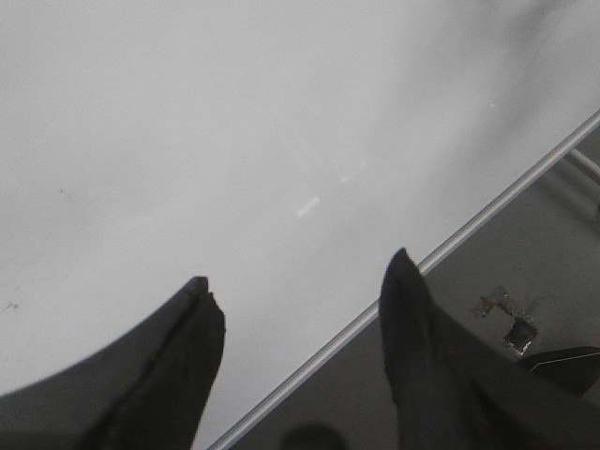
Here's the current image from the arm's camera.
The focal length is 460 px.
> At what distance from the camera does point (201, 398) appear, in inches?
Approximately 4.0 in.
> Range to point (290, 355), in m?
It's 0.409 m away.
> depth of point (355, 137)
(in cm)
Maybe 35.4 cm.
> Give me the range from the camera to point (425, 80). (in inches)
13.9 in, roughly.
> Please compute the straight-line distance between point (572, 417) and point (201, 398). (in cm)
roughly 7.2 cm
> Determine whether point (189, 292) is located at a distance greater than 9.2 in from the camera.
no
